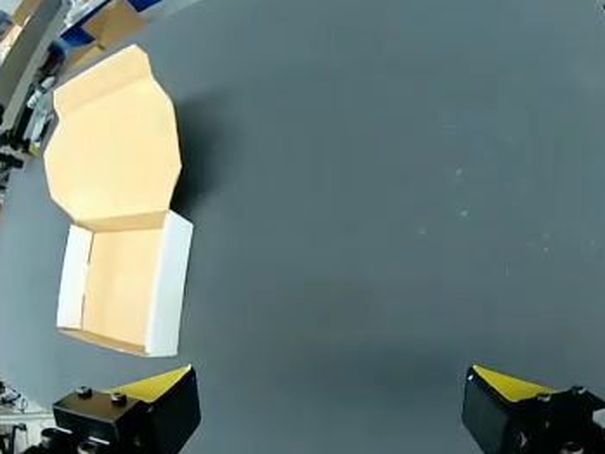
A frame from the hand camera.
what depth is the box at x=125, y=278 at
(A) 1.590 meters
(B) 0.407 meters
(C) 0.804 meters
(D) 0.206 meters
(B)
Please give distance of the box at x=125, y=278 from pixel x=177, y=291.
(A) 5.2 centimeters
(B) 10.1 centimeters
(B)
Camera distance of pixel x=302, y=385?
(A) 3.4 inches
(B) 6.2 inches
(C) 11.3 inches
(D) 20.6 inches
(C)
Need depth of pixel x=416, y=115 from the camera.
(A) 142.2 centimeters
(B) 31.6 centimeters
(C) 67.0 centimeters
(B)
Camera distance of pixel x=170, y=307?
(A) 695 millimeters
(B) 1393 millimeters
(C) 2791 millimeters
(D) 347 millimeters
(D)
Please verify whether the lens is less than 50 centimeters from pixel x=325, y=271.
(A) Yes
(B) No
(A)
